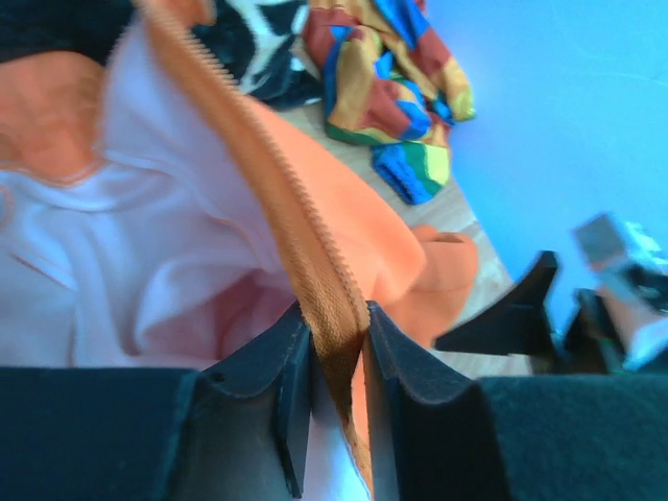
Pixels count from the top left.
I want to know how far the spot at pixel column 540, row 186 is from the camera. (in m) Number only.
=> 0.669
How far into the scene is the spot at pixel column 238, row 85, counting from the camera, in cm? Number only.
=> 34.5
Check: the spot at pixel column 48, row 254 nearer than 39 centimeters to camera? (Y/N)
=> Y
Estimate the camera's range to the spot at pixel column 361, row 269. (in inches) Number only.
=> 6.9
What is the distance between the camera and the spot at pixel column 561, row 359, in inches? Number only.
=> 11.2
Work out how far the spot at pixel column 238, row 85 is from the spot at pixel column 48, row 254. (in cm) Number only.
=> 20.1
